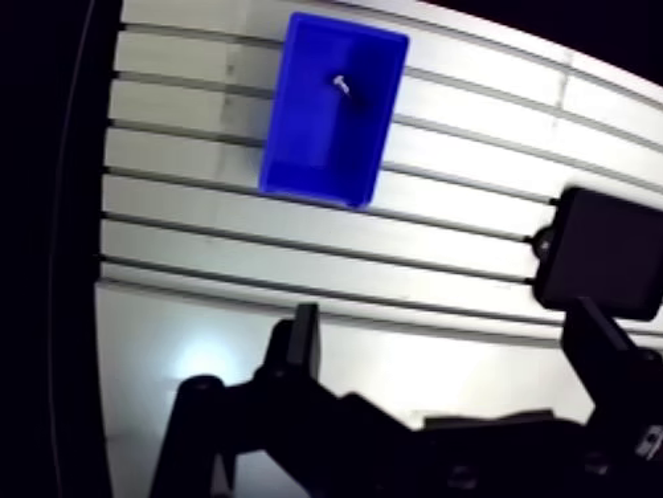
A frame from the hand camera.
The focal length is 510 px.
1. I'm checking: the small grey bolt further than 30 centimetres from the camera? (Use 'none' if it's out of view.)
Yes.
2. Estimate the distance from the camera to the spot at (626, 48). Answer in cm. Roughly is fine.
132
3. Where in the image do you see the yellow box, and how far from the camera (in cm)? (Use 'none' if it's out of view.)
none
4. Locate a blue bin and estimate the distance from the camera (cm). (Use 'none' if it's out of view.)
(311, 156), 50 centimetres
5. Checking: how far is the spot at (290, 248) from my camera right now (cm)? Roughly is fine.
54
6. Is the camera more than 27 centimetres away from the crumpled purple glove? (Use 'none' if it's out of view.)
none
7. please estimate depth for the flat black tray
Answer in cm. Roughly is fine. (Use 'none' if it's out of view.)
56
